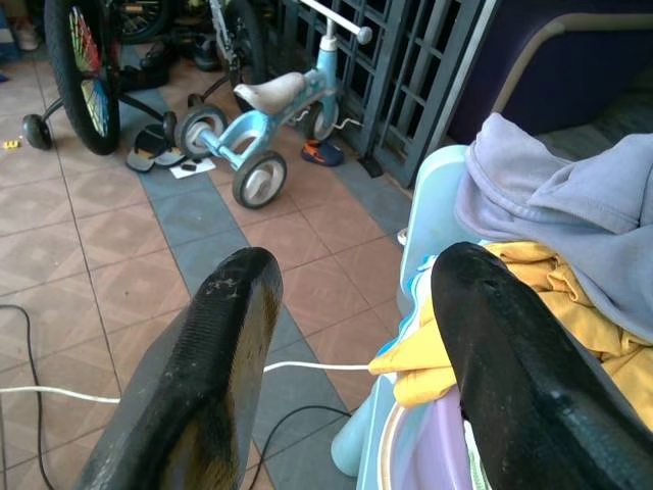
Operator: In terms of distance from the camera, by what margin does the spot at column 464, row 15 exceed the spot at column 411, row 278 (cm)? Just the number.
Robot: 55.1
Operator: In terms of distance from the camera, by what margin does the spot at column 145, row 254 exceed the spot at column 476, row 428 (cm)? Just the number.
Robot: 94.7
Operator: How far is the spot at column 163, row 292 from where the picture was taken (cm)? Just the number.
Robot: 97.0
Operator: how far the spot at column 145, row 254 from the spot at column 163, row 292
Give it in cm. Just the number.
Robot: 12.5
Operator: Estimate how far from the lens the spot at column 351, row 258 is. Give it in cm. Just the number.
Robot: 110.2
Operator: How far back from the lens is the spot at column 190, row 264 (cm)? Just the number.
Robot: 102.4
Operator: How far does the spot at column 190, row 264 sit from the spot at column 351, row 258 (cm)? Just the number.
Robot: 41.3
